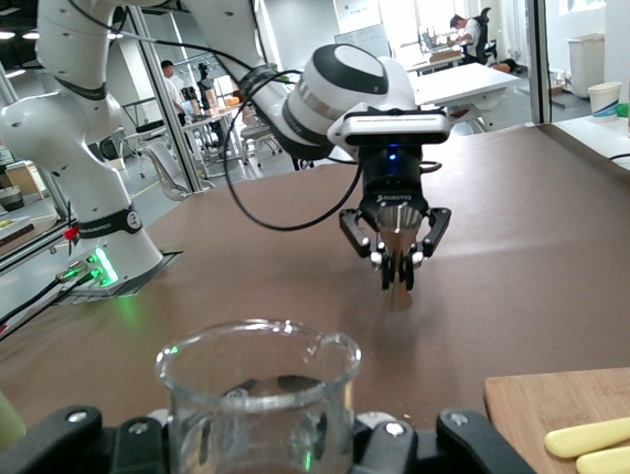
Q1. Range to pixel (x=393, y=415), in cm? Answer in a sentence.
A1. Pixel (x=393, y=415) is at a depth of 41.4 cm.

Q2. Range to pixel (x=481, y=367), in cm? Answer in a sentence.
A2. Pixel (x=481, y=367) is at a depth of 44.4 cm.

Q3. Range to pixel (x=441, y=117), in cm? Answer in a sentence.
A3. Pixel (x=441, y=117) is at a depth of 45.9 cm.

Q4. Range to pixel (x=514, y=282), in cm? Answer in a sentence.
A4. Pixel (x=514, y=282) is at a depth of 56.5 cm.

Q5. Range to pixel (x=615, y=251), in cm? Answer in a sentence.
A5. Pixel (x=615, y=251) is at a depth of 57.5 cm.

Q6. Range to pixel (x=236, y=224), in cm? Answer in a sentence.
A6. Pixel (x=236, y=224) is at a depth of 108.6 cm.

